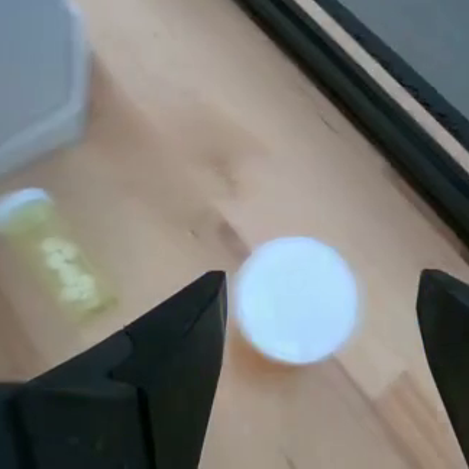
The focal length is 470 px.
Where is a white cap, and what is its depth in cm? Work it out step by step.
Pixel: (296, 280)
Endpoints: (296, 238), (296, 364)
Apparent size = 364 - 238 = 126 px
Physical size ~ 4.3 cm
Distance from the camera = focal length * physical size / apparent size = 470 * 4.3 / 126 = 16.0 cm
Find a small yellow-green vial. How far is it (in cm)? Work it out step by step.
Pixel: (25, 222)
Endpoints: (9, 193), (85, 316)
Apparent size = sqrt((85 - 9)**2 + (316 - 193)**2) = 145 px
Physical size ~ 6.6 cm
Distance from the camera = focal length * physical size / apparent size = 470 * 6.6 / 145 = 21.4 cm
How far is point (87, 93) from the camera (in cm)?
26.4
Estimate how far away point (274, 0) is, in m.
0.29
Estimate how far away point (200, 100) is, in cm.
27.1
